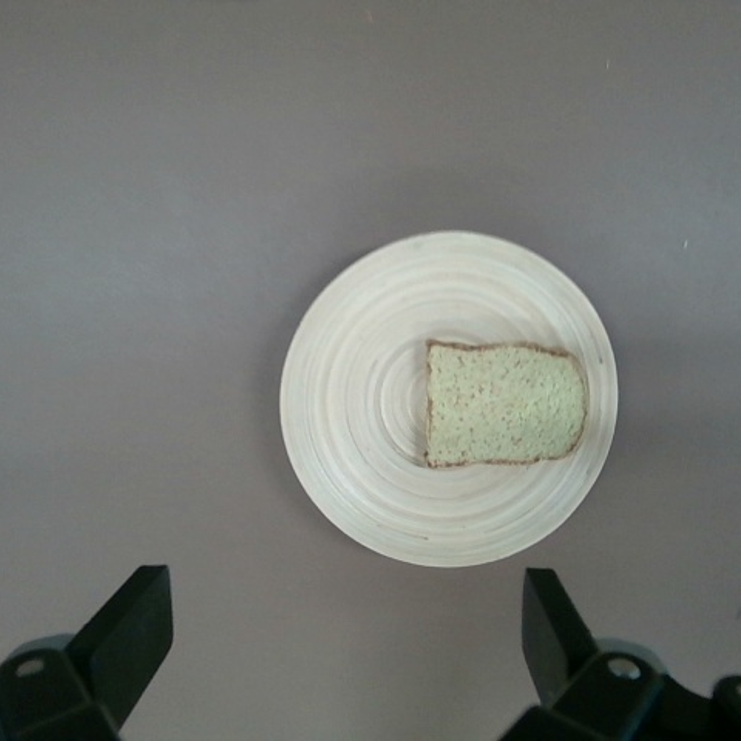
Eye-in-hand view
After giving the photo a quarter turn to the left, is the gripper above or below the bread slice seen at (505, 405)? -> below
Would the centre of the photo get closer to the bread slice seen at (505, 405) if the bread slice seen at (505, 405) were nudged slightly rightward? -> no
